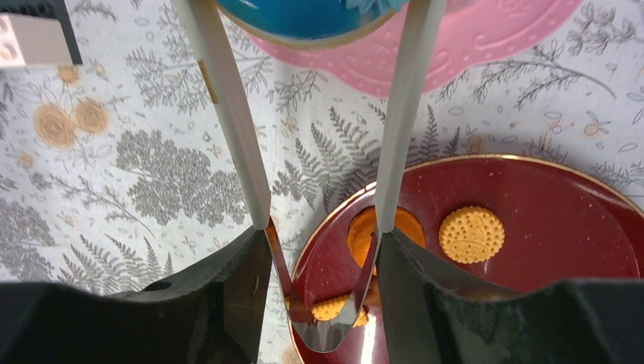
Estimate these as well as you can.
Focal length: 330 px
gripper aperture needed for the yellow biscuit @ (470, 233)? Approximately 4.8 cm.
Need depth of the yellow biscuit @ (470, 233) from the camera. Somewhere near 25.4 cm.
